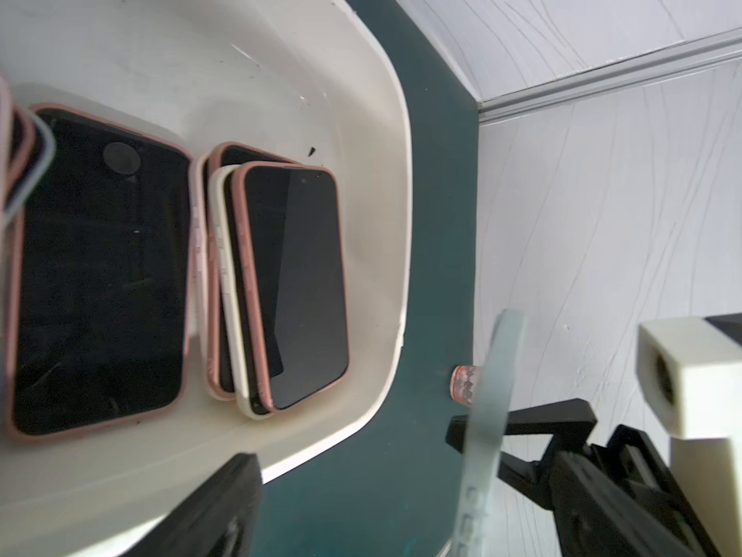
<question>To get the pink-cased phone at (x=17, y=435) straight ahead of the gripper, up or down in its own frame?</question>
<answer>Shift down.</answer>
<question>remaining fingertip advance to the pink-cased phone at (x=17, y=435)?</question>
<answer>Close to 0.042 m.</answer>
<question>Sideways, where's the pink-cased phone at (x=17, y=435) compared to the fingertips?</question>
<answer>It comes to 0.176 m to the left.</answer>
